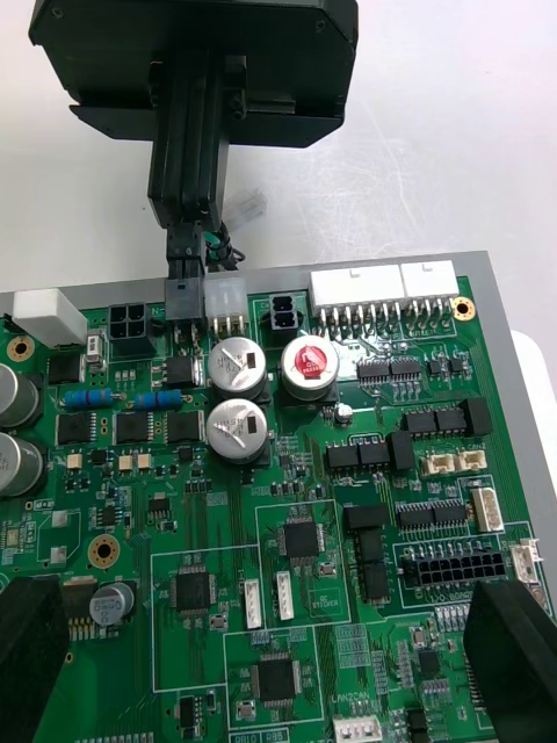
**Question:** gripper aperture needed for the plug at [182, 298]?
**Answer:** ~0.012 m

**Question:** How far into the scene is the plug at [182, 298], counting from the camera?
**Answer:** ~0.148 m

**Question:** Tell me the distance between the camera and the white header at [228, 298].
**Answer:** ~0.152 m

